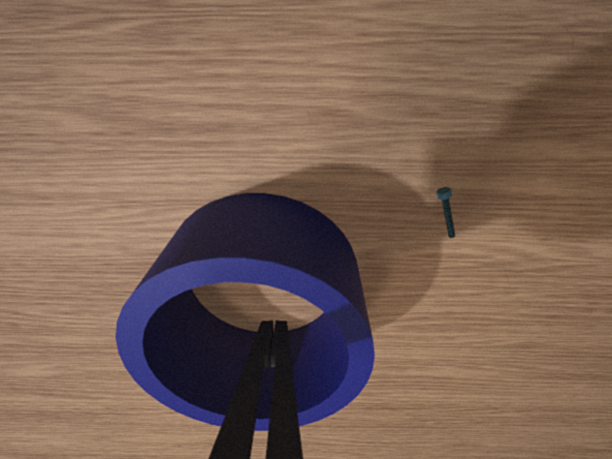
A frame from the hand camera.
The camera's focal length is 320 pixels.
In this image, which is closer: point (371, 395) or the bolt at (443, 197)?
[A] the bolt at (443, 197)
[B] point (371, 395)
A
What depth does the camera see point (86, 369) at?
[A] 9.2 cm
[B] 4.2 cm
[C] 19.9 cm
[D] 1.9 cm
C
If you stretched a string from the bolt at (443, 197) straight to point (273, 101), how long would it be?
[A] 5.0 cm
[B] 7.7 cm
B
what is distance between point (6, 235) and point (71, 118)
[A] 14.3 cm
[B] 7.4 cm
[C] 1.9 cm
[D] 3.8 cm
B
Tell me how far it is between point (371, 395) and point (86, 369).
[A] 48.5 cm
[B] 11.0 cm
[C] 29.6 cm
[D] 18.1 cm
D
